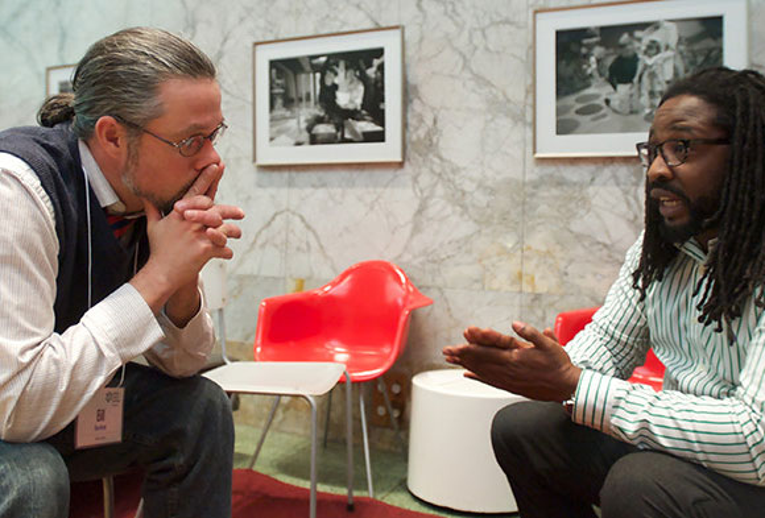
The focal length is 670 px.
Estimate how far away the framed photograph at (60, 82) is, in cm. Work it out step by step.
Edge pixels: (59, 65), (59, 93)
Physical span ~ 17.7 cm
Apparent span = 93 - 65 = 28 px
Distance = focal length * physical span / apparent span = 670 * 17.7 / 28 = 423.5 cm
